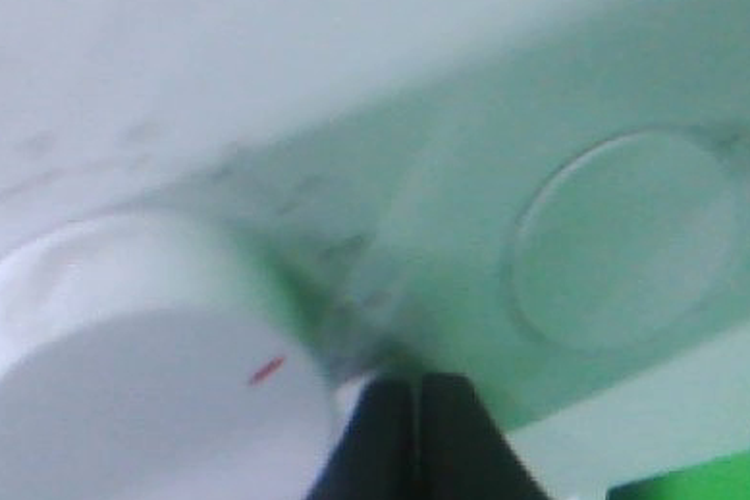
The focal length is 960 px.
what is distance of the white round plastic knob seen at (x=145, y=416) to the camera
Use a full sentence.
In camera coordinates, the white round plastic knob seen at (x=145, y=416) has a depth of 92 mm.
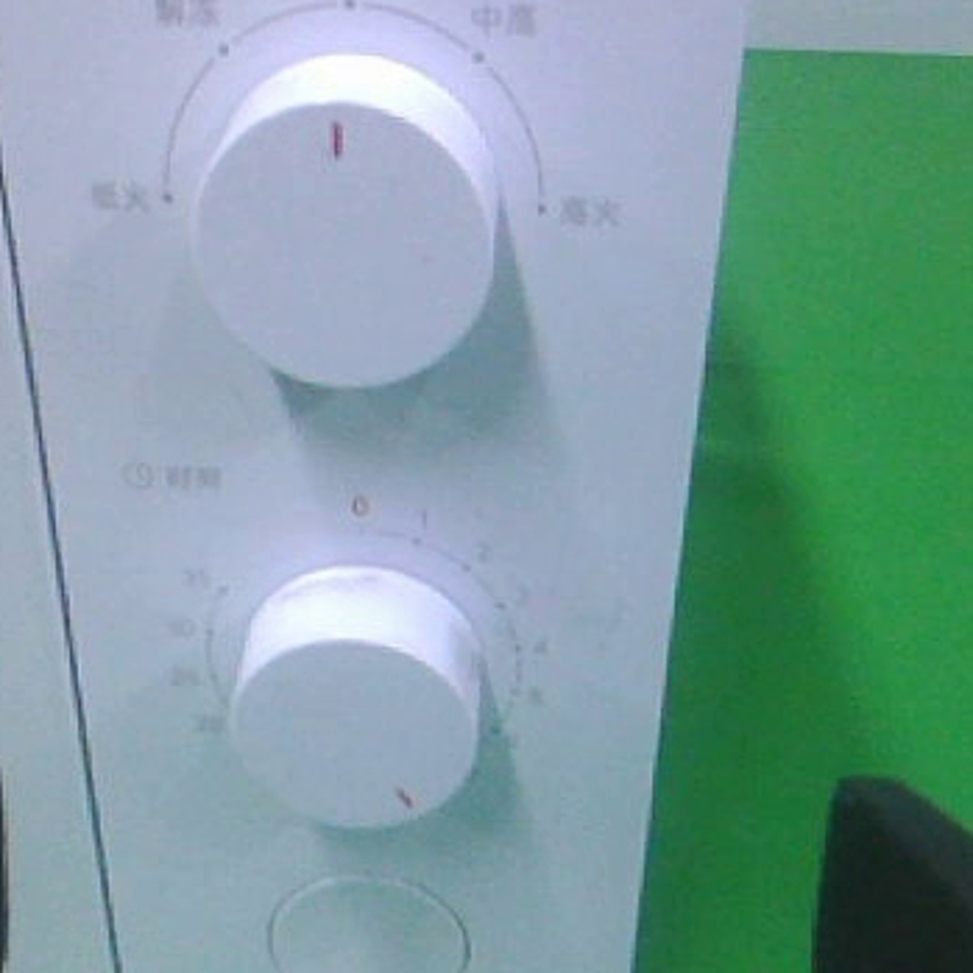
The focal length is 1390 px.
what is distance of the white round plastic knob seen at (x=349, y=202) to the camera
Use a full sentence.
In camera coordinates, the white round plastic knob seen at (x=349, y=202) has a depth of 160 mm.
